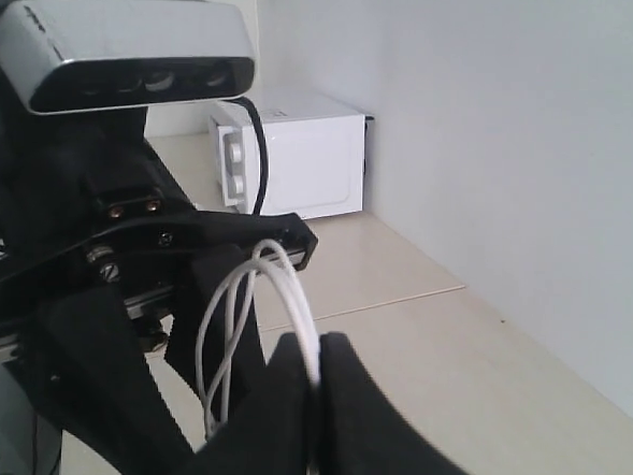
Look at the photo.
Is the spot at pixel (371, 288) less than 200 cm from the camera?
Yes.

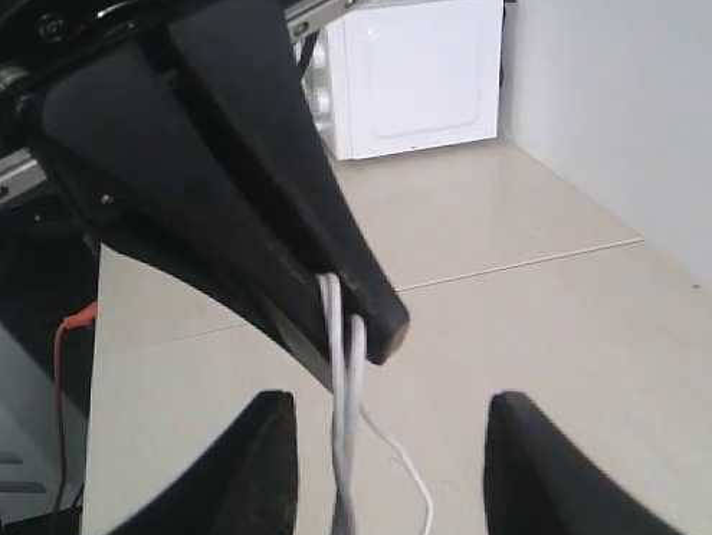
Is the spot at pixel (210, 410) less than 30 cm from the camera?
No.

